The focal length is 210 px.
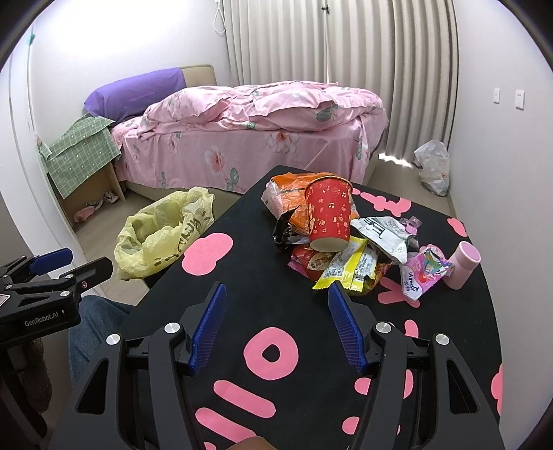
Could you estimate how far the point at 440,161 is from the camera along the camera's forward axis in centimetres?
131.5

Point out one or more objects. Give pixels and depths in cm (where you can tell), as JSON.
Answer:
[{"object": "pink tube", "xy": [463, 265]}, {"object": "orange bag", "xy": [287, 197], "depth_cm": 31.6}, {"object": "pink bed", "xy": [249, 138], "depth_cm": 66.2}, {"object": "pink packet", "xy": [423, 273], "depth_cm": 26.4}, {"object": "red cup", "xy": [328, 215], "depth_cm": 25.4}, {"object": "yellow packet", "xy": [349, 270], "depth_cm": 23.1}]

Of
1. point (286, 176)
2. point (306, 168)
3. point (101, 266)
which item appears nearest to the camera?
point (101, 266)

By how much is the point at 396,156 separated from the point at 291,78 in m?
1.504

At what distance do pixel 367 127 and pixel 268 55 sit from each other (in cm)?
212.9

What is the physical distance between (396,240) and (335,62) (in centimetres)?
234.8

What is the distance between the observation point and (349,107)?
625 mm

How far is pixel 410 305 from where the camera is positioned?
0.242 m

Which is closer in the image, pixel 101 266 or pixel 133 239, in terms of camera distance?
pixel 101 266

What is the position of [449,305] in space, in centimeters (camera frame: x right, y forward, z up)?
(26.7, 23.5, -11.2)

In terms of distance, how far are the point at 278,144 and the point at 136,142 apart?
1.086 meters

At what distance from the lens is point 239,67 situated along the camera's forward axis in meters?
2.200

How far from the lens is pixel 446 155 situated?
1251mm

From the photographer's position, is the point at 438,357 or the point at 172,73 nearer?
the point at 438,357

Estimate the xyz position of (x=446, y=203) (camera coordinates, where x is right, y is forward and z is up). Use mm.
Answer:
(1383, 1327, 241)

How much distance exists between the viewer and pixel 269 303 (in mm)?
247

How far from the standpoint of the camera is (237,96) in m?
0.771

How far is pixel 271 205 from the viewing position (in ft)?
1.080
